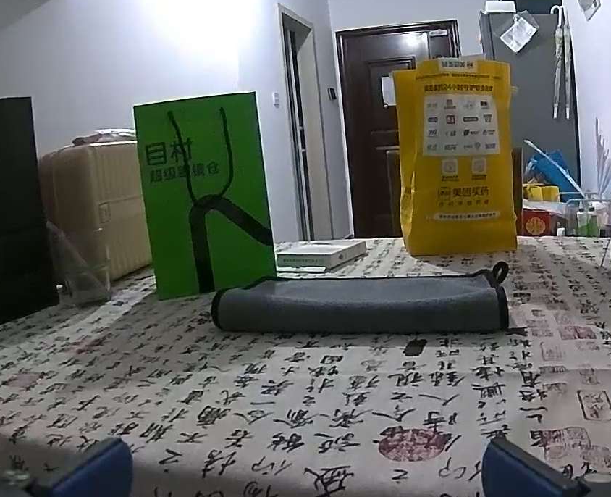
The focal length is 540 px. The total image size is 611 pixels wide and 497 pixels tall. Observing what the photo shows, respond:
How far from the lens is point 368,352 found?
1.499 feet

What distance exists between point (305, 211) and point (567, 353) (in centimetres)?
393.3

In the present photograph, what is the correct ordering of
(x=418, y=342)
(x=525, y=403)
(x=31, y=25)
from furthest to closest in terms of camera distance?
(x=31, y=25) > (x=418, y=342) > (x=525, y=403)

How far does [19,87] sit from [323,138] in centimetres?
258.2

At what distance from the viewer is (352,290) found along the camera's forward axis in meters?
0.57

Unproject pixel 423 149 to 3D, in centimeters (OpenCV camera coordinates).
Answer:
(17.9, -15.4, 80.3)

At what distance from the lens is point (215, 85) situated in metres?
3.20

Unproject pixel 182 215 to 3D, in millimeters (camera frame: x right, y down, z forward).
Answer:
(-167, -47, 720)

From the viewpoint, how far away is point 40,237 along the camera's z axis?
735 millimetres

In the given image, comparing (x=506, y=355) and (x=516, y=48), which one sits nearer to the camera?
(x=506, y=355)

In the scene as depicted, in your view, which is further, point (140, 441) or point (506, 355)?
point (506, 355)

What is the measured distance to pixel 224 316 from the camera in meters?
0.54

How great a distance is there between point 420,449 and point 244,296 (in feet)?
0.95

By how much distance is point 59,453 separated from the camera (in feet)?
1.08

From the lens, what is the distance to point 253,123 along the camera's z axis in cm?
72.8

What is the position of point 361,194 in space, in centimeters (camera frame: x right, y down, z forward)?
(53.6, -52.3, 515.5)

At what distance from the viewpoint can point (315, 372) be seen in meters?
0.42

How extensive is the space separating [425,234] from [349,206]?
4.39m

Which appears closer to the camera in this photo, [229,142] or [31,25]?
[229,142]

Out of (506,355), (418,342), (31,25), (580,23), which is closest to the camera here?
(506,355)

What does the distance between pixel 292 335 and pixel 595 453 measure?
0.32 metres

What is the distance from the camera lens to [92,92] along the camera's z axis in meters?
3.42

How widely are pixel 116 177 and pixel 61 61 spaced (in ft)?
10.68
